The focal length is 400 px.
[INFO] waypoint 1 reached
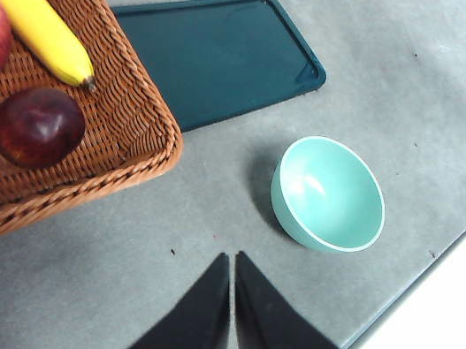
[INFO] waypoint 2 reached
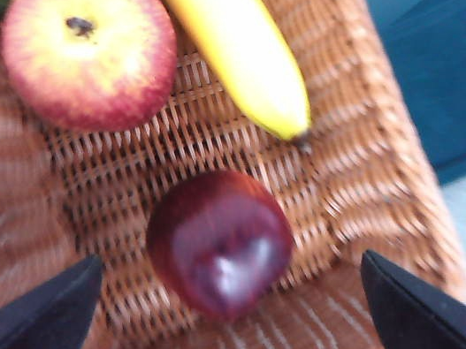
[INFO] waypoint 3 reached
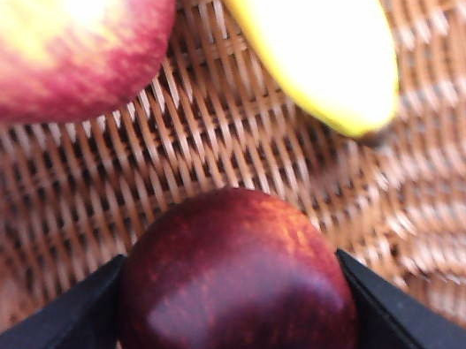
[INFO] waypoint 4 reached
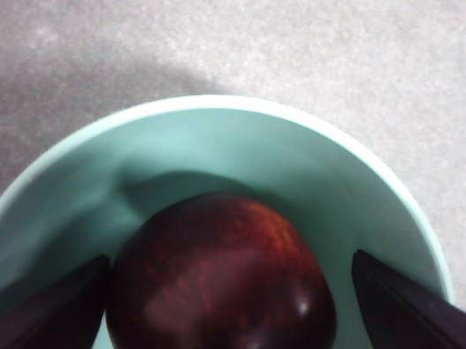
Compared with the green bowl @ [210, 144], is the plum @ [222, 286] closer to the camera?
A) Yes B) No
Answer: A
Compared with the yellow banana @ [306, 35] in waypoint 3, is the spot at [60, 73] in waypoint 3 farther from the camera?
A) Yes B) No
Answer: B
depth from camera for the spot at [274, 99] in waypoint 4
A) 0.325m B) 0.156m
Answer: B
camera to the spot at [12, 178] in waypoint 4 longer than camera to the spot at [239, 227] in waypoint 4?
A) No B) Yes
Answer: B
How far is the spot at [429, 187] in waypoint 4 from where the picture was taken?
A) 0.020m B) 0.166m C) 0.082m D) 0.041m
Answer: B
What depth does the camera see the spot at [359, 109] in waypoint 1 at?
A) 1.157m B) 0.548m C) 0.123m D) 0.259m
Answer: B
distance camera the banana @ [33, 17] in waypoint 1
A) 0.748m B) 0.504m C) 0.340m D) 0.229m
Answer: C
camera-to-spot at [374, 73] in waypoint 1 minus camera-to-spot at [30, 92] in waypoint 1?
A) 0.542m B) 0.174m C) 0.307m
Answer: C
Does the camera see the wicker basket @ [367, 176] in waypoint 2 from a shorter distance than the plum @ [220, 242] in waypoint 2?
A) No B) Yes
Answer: A
